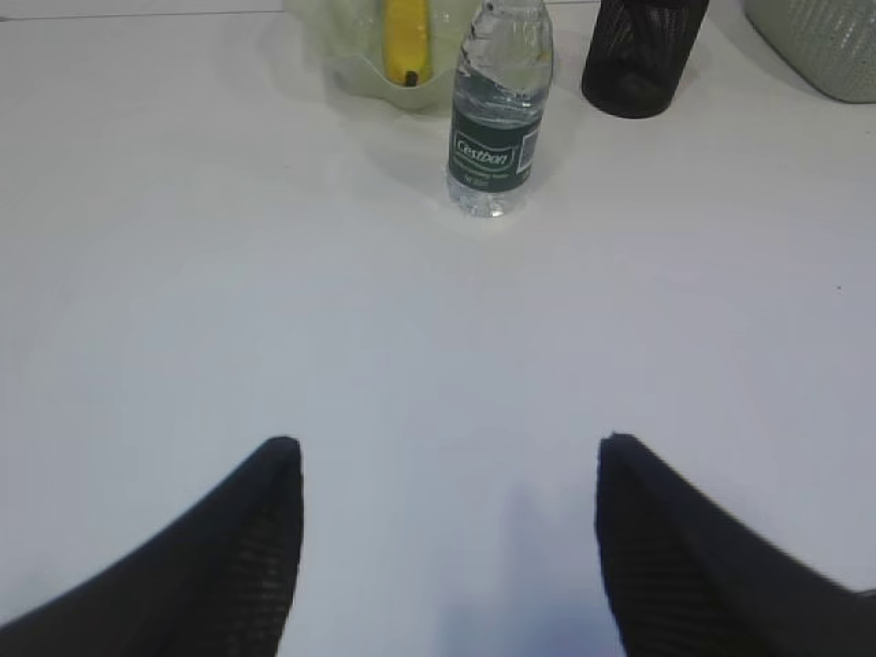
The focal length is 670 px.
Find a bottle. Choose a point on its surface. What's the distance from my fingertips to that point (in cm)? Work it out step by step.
Where the fingertips would meet: at (451, 484), depth ≈ 12.0 cm
Bottle: at (498, 118), depth ≈ 41.7 cm
Ahead = object depth − fingertip depth = 41.7 − 12.0 = 29.7 cm
Right of the fingertips ≈ 3.5 cm
Down from the fingertips ≈ -14.8 cm
Distance = √(ahead² + right² + down²) = √(29.7² + 3.5² + (-14.8)²) = 33.4 cm
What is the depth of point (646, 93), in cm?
55.1
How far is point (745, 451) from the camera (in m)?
0.378
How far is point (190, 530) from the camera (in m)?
0.086
